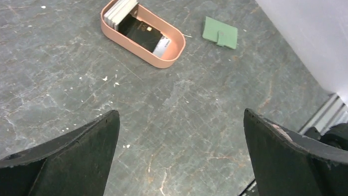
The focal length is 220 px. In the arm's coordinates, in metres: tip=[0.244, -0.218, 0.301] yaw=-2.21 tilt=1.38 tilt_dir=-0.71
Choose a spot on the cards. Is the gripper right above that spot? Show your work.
Cards: pixel (140, 34)
Where the gripper would land: (123, 166)
Error right in the picture ~ -0.001 m
Error up in the picture ~ 0.291 m
Picture right, in the arm's axes = (cos(yaw), sin(yaw)) = (cos(-2.21), sin(-2.21)) = (-0.597, -0.803)
Picture up, in the arm's axes = (-sin(yaw), cos(yaw)) = (0.803, -0.597)
Move = error right * picture right + error up * picture up = -0.001 * (-0.597, -0.803) + 0.291 * (0.803, -0.597) = (0.234, -0.173) m
Goal = tip + move = (0.244, -0.218) + (0.234, -0.173) = (0.478, -0.391) m
Distance to move = sqrt(0.234**2 + (-0.173)**2) = 0.291 m
Lined up (within 0.02 m)? 0.291 >= 0.02, so no
